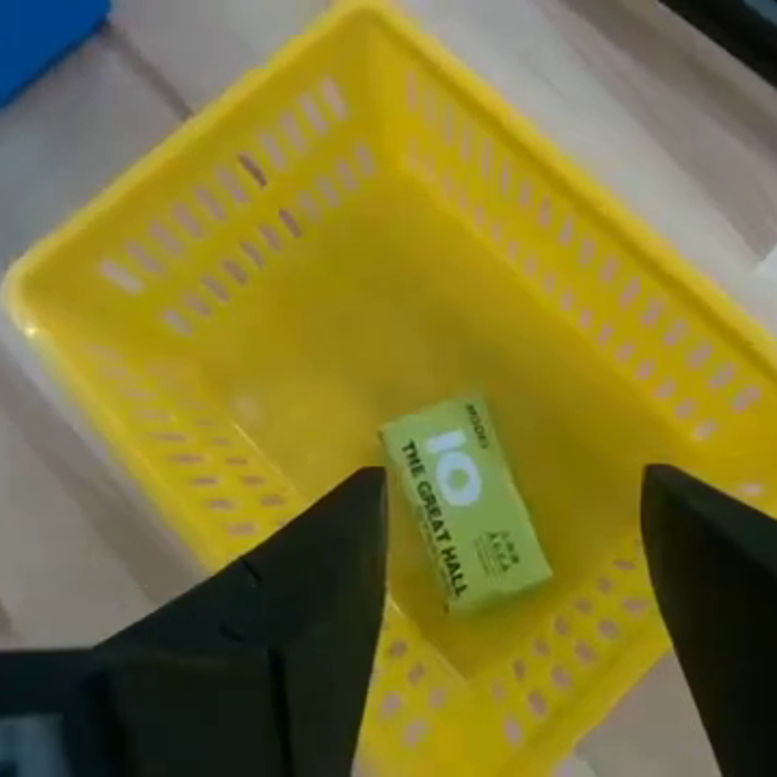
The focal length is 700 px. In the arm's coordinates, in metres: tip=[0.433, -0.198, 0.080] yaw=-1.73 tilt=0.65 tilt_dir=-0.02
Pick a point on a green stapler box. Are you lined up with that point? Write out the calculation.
Green stapler box: pixel (469, 532)
Where the gripper would land, going straight down: (536, 539)
Gap right in the image ≈ -0.017 m
Gap up in the image ≈ 0.002 m
Image right, in the arm's axes = (cos(yaw), sin(yaw)) = (cos(-1.73), sin(-1.73)) = (-0.159, -0.987)
Image up, in the arm's axes = (-sin(yaw), cos(yaw)) = (0.987, -0.159)
Move = gap right × image right + gap up × image up = -0.017 × (-0.159, -0.987) + 0.002 × (0.987, -0.159) = (0.005, 0.016) m
Goal = tip + move = (0.433, -0.198) + (0.005, 0.016) = (0.438, -0.182) m
Length of the move = √(0.005² + 0.016²) = 0.017 m
Lined up (within 0.02 m)? 0.017 < 0.02, so yes
